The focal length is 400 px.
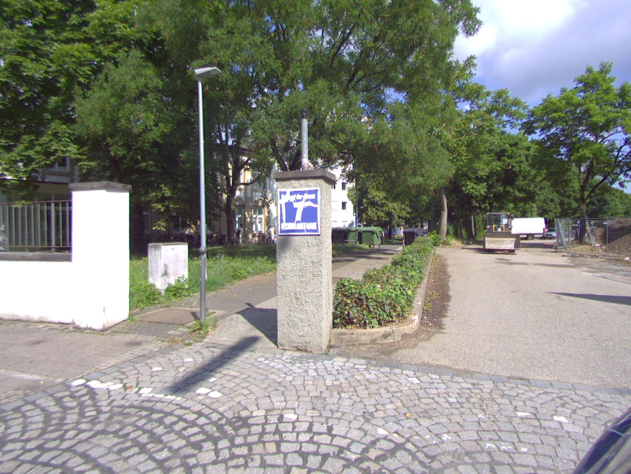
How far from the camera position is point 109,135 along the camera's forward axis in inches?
557

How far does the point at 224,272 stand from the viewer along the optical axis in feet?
31.7

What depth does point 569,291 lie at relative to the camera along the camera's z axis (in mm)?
8618

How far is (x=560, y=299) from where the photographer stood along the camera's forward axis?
7.50 meters

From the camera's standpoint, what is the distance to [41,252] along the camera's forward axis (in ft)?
18.4

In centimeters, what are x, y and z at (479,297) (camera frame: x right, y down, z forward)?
(307, 110, 766)

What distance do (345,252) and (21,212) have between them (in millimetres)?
14291

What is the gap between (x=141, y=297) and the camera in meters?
6.66

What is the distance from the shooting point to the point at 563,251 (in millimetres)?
23366

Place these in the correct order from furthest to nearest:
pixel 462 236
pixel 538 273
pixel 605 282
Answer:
pixel 462 236
pixel 538 273
pixel 605 282

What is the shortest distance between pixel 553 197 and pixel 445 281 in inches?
2767

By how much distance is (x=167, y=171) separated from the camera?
1416 centimetres

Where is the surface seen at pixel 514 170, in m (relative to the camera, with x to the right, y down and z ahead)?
(18.46, -5.94, 37.80)

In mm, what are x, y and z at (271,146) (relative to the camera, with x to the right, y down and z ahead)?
(-1714, -3332, 15230)

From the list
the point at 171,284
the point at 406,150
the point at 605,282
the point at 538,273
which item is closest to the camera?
the point at 171,284

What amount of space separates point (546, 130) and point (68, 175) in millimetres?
32712

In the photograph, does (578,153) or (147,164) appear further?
(578,153)

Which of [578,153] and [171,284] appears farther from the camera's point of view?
[578,153]

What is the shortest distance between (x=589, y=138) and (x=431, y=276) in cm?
2163

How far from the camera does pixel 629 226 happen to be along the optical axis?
97.0 ft

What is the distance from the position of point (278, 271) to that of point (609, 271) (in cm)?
1354

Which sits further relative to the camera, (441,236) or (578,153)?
(441,236)

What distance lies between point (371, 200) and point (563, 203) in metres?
43.4
